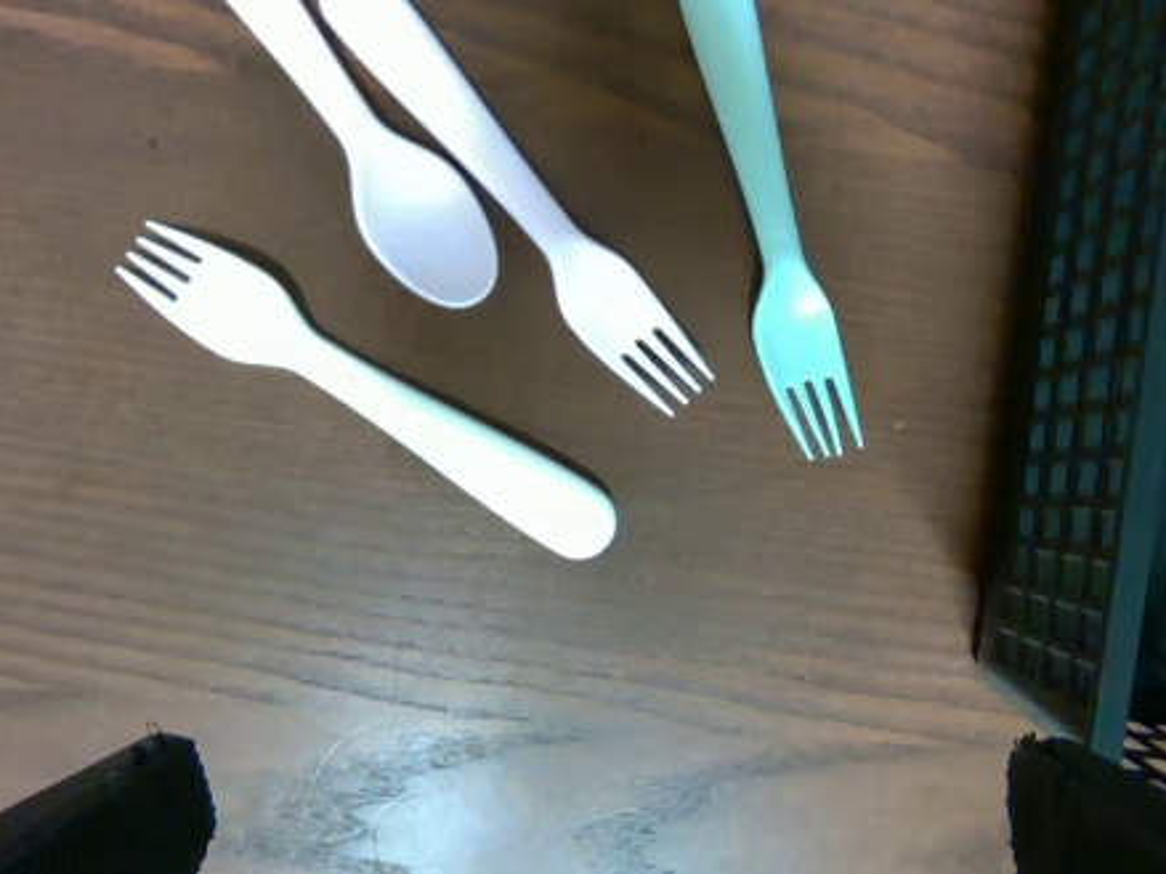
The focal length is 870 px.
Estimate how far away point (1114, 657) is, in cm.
18.4
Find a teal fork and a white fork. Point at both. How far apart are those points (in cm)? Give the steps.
Teal fork: at (795, 333), depth ~ 25.7 cm
White fork: at (211, 293), depth ~ 24.4 cm
Difference in the image plane ~ 16.9 cm
Depth difference = 25.7 - 24.4 = 1.3 cm
Total distance = sqrt(difference in the image plane**2 + depth difference**2) = sqrt(16.9**2 + 1.3**2) = 16.9 cm
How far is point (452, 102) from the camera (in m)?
0.250
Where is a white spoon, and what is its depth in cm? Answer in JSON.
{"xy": [423, 224], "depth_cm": 24.8}
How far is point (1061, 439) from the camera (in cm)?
23.0
